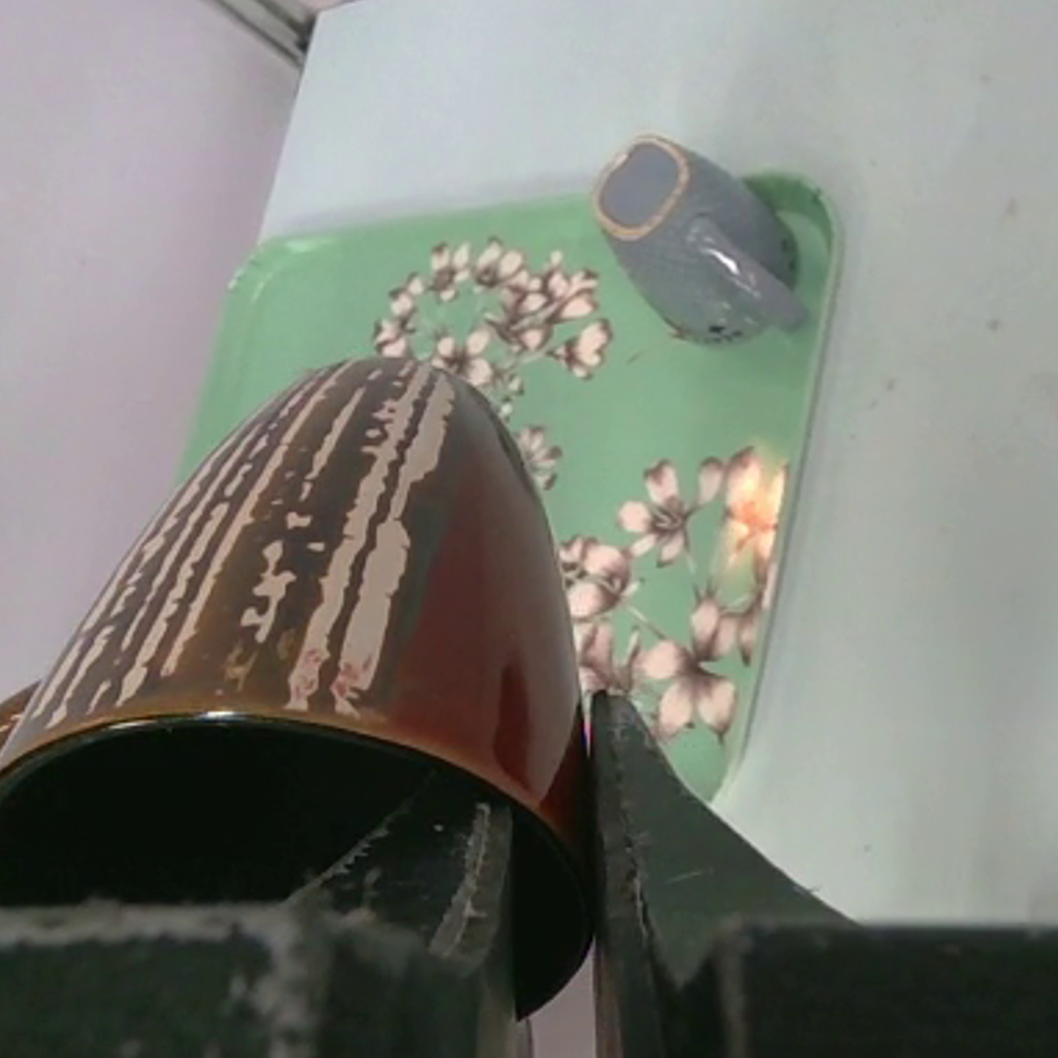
From this view, does the mug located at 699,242 appear wider than 11 centimeters? Answer yes or no.
No
Assuming the mug stays put, should the flowered tray located at 660,438 be carried down or up in the picture to reach it?
Up
Tell me: right or left, which way does the mug have to move to be centred across the width of the photo?
Left
